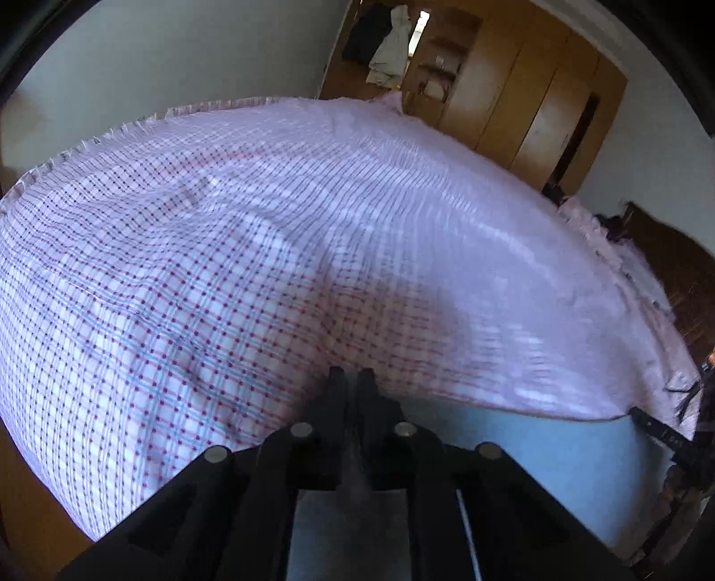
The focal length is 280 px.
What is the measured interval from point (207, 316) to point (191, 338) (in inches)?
0.52

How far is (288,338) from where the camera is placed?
12.0 cm

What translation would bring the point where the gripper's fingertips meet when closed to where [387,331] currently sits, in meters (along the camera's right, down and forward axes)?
(0.021, -0.021, 0.007)

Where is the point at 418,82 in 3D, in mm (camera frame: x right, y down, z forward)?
(718, -2218, 1997)

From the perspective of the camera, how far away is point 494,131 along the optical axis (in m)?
1.909

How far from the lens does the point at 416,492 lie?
0.165 feet

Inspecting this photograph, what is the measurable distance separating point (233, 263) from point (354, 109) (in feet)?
2.660

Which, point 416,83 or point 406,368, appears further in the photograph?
point 416,83

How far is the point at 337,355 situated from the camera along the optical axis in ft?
0.396

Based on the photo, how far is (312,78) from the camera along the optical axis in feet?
7.311

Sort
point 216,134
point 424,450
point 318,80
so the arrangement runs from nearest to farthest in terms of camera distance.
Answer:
1. point 424,450
2. point 216,134
3. point 318,80

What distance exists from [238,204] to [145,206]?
0.069 m

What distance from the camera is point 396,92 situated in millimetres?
1099

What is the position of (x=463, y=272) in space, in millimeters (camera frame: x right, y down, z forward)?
(94, -25, 205)

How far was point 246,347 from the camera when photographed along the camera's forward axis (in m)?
0.114

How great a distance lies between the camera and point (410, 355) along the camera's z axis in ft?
0.430

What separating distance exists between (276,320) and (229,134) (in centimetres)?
26.0

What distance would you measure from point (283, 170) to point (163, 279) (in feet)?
0.519

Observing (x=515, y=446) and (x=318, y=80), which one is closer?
(x=515, y=446)

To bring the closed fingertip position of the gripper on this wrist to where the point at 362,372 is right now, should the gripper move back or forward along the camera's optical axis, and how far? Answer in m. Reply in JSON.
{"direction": "back", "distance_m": 0.020}

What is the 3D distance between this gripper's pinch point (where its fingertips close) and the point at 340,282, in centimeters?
5.0

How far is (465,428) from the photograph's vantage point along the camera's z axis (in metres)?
0.105

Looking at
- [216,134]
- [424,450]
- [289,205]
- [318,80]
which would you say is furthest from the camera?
[318,80]

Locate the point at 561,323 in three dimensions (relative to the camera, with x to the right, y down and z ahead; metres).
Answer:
(0.220, 0.020, 0.216)

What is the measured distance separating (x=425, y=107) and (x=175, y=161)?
2.789 m

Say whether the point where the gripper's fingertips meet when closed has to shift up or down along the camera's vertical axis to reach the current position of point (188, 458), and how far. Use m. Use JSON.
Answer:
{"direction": "down", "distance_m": 0.029}

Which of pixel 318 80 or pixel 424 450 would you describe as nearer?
pixel 424 450
